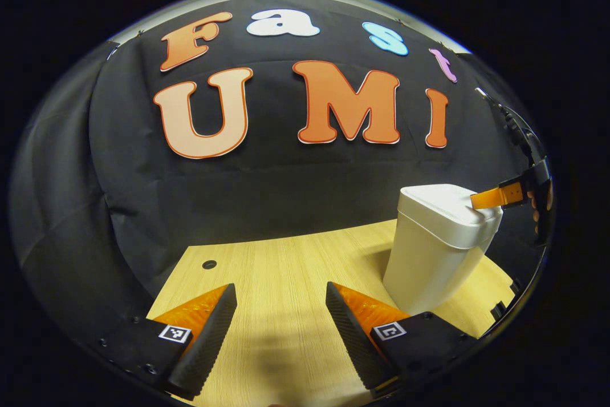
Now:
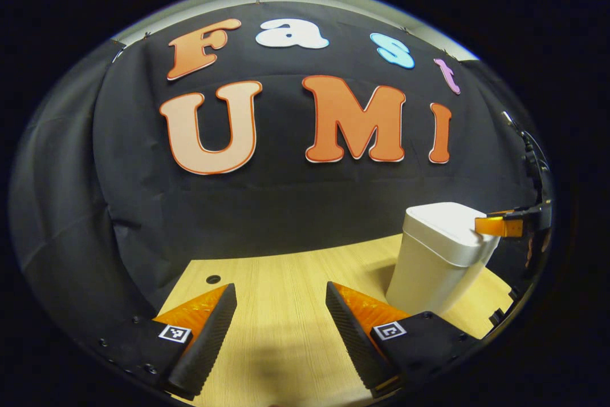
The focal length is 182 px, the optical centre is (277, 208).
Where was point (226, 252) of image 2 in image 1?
[221, 236]
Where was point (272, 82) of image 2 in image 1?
[263, 68]
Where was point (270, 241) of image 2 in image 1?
[265, 225]
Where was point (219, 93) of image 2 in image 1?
[210, 80]
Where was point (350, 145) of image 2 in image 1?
[343, 126]
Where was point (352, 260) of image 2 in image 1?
[348, 243]
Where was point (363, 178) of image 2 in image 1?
[358, 160]
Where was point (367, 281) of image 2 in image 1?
[364, 266]
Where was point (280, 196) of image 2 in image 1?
[274, 179]
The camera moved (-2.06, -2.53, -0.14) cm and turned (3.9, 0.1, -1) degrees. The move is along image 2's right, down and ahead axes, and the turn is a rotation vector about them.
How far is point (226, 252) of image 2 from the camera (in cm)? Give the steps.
In image 1: (221, 236)
Lens distortion: too large to triangulate
Depth by eye ≈ 67.3 cm
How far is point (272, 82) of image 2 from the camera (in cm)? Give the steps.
In image 1: (263, 68)
Lens distortion: too large to triangulate
Depth by eye ≈ 42.8 cm
